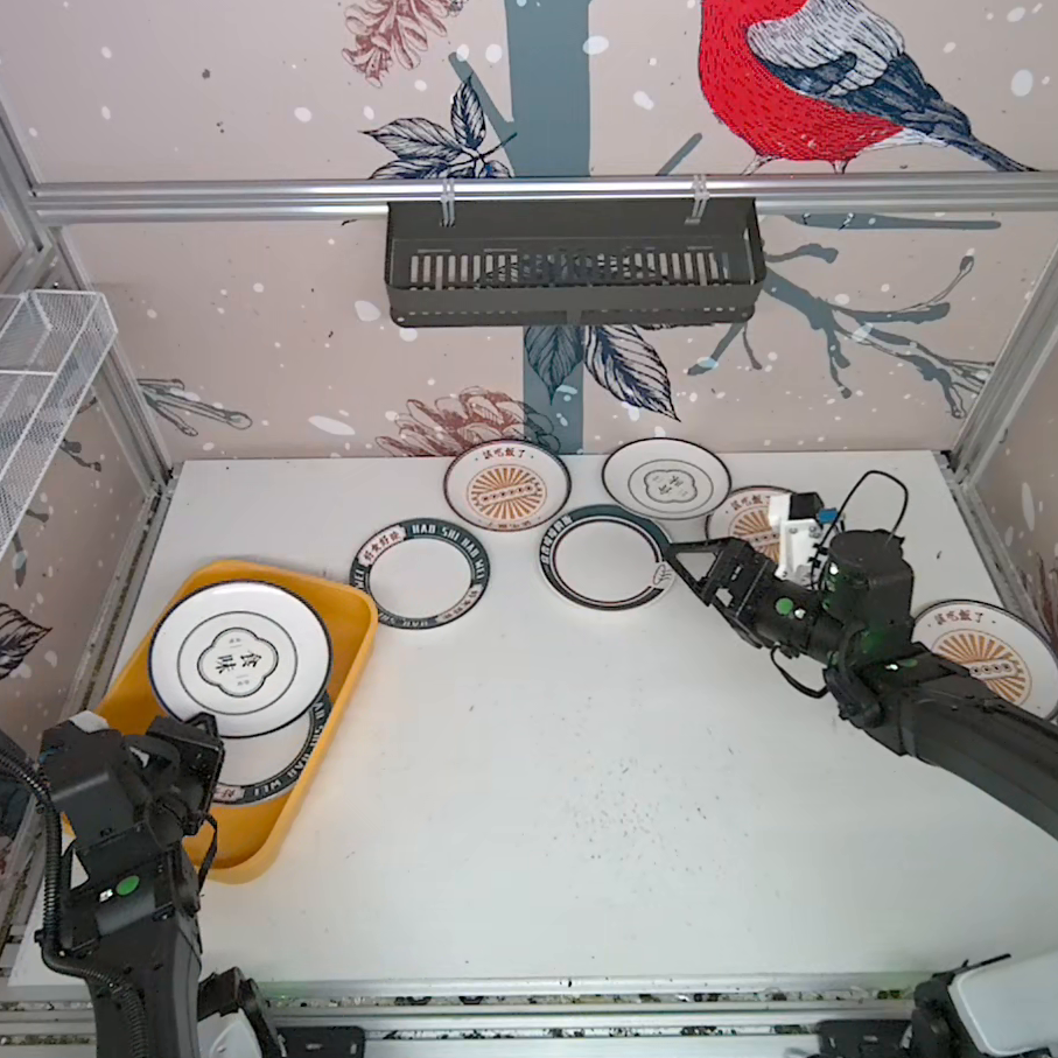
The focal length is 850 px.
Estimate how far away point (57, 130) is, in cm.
90.6
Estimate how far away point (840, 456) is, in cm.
124.9
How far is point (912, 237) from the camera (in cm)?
101.5
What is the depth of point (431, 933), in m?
0.83
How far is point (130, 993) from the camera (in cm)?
51.5
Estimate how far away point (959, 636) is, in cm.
103.0
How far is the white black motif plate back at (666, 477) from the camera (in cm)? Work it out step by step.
Endpoints: (597, 477), (736, 477)
Actual span ≈ 19.4 cm
Span in pixels = 736 − 597 = 139 px
Distance = focal length × actual span / span in pixels = 850 × 19.4 / 139 = 118.6 cm
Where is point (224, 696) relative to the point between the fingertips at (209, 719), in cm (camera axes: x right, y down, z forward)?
0.8, -1.8, 2.1
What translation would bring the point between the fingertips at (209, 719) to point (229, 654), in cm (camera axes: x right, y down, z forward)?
0.5, -5.7, 4.2
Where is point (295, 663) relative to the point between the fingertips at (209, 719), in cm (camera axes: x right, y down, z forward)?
7.0, -4.6, 5.8
